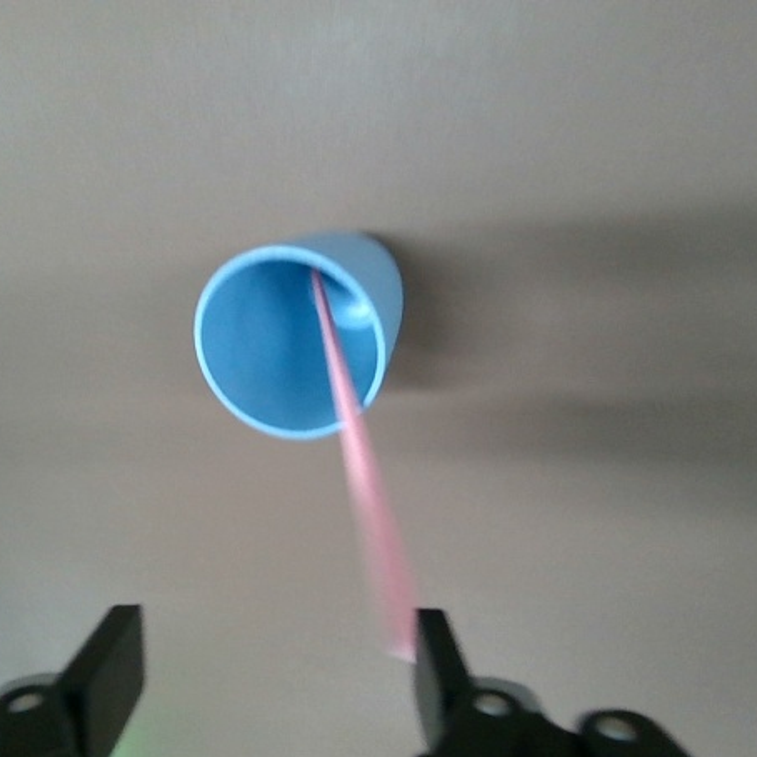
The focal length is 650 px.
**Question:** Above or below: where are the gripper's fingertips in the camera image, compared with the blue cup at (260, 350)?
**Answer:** In the camera image, the gripper's fingertips are below the blue cup at (260, 350).

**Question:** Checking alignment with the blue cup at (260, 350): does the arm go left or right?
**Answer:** Left, no doubt.

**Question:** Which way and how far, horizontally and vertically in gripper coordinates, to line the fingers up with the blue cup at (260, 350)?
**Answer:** It's 1.9 cm to the left and 6.7 cm up in the gripper's frame.

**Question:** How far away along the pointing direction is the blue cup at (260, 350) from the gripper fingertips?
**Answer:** About 15.8 cm, forward only.

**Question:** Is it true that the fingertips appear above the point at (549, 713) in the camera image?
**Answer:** Yes.

